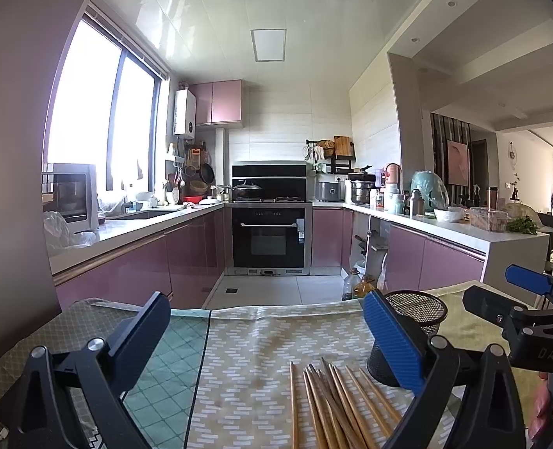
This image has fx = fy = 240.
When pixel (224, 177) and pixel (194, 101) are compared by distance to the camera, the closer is pixel (194, 101).
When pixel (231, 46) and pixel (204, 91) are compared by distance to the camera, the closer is pixel (231, 46).
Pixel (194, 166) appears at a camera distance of 268 centimetres.
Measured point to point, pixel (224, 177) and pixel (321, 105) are 156 centimetres apart.
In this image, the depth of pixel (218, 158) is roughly 282 centimetres.
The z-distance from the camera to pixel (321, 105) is 279 centimetres.
